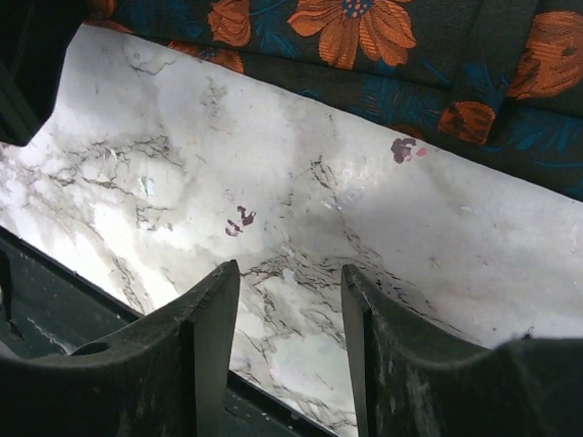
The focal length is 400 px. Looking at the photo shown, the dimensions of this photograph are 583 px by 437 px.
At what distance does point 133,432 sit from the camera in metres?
0.06

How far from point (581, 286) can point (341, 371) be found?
0.10m

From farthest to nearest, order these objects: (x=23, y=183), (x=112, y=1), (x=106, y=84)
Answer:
1. (x=23, y=183)
2. (x=106, y=84)
3. (x=112, y=1)

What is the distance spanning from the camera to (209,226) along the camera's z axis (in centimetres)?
19.9

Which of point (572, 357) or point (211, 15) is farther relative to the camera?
point (211, 15)

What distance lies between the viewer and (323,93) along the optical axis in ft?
0.47

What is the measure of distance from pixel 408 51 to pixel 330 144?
4.5 cm

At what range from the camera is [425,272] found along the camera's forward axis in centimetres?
14.3

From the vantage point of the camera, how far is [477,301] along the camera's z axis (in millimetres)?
135

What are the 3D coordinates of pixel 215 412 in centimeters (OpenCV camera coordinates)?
(-2.2, 5.6, 11.6)

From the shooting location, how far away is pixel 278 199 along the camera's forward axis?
0.17 m

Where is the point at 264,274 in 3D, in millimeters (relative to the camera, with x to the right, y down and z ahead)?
(-13, 26, 187)

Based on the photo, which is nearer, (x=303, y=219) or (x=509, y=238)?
(x=509, y=238)

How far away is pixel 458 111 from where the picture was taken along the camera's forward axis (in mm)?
102

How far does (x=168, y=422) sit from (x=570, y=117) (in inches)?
4.74

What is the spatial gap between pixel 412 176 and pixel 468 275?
0.128 ft

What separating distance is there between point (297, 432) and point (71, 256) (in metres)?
0.20

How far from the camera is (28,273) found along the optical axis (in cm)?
33.3

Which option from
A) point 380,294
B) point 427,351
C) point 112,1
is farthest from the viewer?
point 112,1

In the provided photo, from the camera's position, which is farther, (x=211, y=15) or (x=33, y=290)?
(x=33, y=290)

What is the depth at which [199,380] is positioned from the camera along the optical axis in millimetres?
98

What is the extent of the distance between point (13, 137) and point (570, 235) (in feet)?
0.62

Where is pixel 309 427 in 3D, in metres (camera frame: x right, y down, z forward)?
(0.009, 0.107, 0.202)
